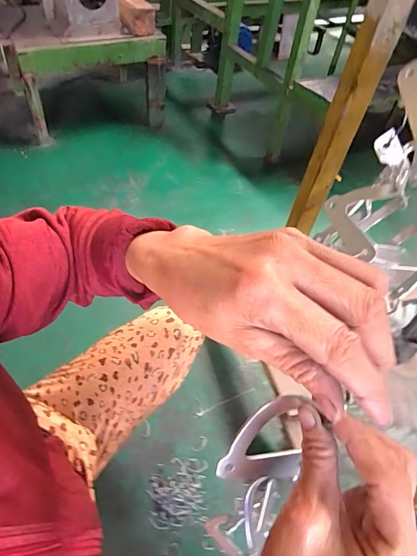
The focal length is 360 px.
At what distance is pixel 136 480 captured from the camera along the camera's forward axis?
0.72 metres

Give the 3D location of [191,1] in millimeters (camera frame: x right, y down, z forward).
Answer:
(-92, -1292, 1734)

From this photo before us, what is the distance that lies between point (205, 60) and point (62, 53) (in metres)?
1.20

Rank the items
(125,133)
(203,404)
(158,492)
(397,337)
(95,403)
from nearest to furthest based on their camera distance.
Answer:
1. (397,337)
2. (95,403)
3. (158,492)
4. (203,404)
5. (125,133)

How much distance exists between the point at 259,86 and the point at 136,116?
25.77 inches

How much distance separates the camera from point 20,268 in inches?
10.69

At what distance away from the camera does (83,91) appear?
1.81 m

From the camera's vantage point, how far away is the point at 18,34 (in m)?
1.35

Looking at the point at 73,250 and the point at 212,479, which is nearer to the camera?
the point at 73,250

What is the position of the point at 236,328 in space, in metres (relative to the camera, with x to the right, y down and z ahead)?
(0.012, 0.026, 0.181)

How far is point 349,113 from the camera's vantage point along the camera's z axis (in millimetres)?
446

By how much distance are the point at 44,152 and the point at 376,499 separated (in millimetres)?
1638

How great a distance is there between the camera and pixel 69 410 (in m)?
0.53

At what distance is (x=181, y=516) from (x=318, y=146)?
2.266 ft

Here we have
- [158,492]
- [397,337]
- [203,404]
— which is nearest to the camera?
[397,337]

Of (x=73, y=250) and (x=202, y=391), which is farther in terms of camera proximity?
(x=202, y=391)

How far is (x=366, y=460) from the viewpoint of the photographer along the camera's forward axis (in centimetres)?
18.1

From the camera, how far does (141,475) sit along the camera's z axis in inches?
28.76

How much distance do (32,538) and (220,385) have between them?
659mm

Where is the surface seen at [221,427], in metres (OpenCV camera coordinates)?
(0.023, 0.340, 0.817)

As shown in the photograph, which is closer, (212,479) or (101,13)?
(212,479)

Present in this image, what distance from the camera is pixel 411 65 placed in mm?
293

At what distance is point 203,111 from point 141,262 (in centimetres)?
181.9
